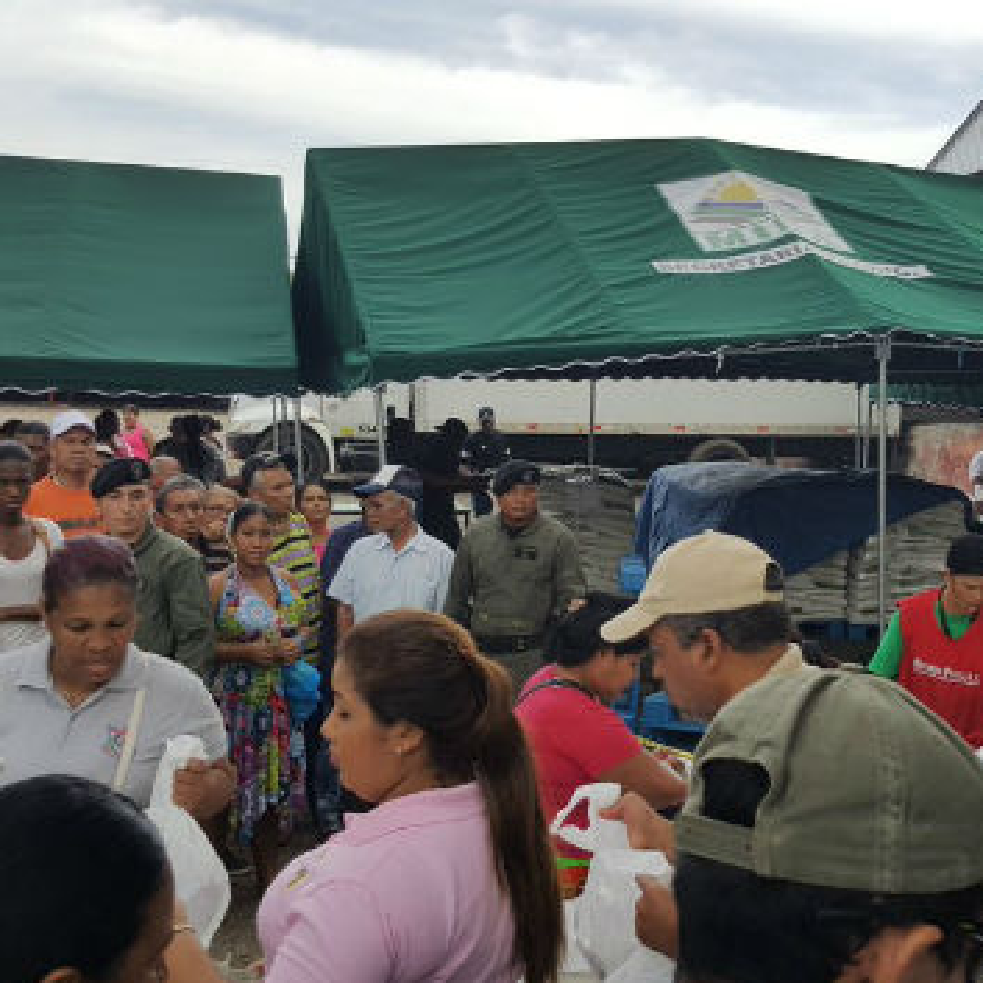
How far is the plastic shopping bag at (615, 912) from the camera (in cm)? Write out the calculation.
Edges: (645, 851), (592, 973)
Actual size ≈ 27.0 cm
Size in the image = √((645 - 592)² + (973 - 851)²) = 133 px
Focal length ≈ 1360 px
Depth = focal length · actual size / size in the image = 1360 · 27.0 / 133 = 276.1 cm
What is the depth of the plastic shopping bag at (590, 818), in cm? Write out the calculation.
Edges: (550, 824), (625, 824)
Actual size ≈ 16.1 cm
Size in the image = 625 - 550 = 75 px
Depth = focal length · actual size / size in the image = 1360 · 16.1 / 75 = 291.9 cm
